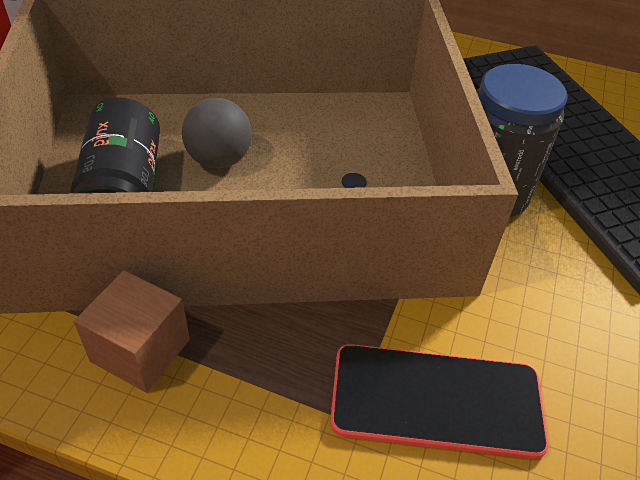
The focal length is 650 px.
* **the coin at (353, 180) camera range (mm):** 632
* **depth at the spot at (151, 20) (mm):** 649
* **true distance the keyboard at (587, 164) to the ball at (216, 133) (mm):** 368
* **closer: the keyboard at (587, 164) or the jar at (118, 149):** jar
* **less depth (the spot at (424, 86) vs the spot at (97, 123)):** spot at (97, 123)
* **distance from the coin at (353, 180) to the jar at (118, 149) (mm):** 221
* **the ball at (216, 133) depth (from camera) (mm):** 589
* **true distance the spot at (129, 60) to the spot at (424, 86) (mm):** 311
